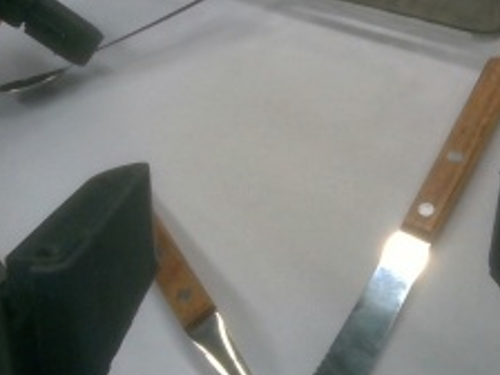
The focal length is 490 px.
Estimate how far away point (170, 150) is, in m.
0.256
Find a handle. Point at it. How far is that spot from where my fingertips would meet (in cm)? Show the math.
Where the fingertips would meet: at (316, 196), depth: about 11.2 cm
Handle: at (478, 119), depth: about 20.2 cm
Ahead = object depth - fingertip depth = 20.2 - 11.2 = 9.0 cm
Right of the fingertips: about 7.5 cm
Down from the fingertips: about -2.5 cm
Distance = sqrt(ahead^2 + right^2 + down^2) = sqrt(9.0^2 + 7.5^2 + (-2.5)^2) = 12.0 cm
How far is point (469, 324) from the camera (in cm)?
16.2
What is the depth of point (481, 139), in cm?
19.6
